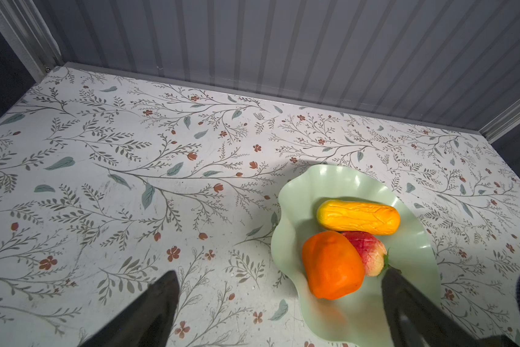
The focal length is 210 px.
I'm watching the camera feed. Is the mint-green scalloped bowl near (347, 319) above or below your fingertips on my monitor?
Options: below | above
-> below
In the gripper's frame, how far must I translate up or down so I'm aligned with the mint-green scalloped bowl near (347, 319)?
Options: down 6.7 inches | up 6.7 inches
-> down 6.7 inches
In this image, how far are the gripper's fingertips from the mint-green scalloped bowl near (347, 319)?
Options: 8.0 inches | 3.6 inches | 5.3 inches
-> 8.0 inches
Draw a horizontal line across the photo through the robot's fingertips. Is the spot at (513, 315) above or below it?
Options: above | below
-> below
